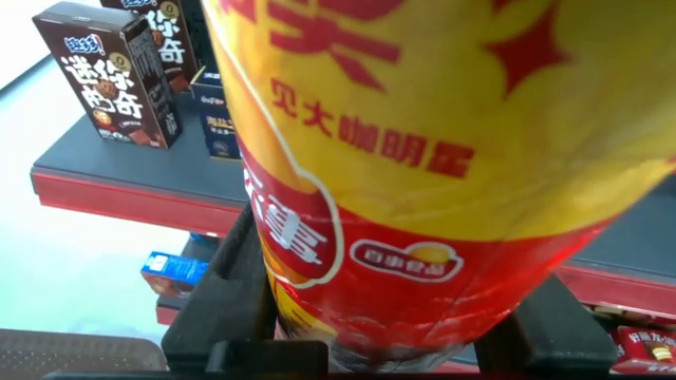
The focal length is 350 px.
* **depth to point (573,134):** 1.4 in.
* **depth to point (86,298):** 45.5 in.
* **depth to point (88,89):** 14.1 in.
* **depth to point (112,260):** 48.7 in.
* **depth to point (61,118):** 62.0 in.
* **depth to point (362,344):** 2.9 in.
